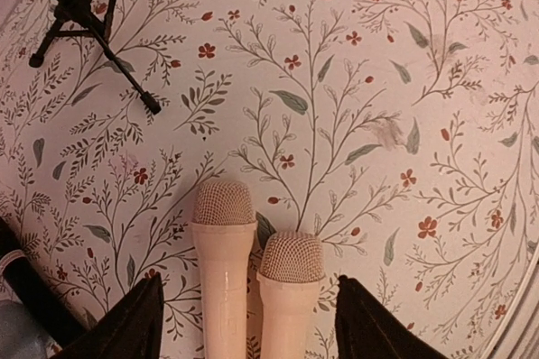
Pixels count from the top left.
Input: To centre the black microphone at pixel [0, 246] in the photo, should the black microphone be slid left or right, as seen from the camera?
Output: right
Input: Would packing the black microphone away shrink the tally of items right of the gripper in the camera's view?
Output: no
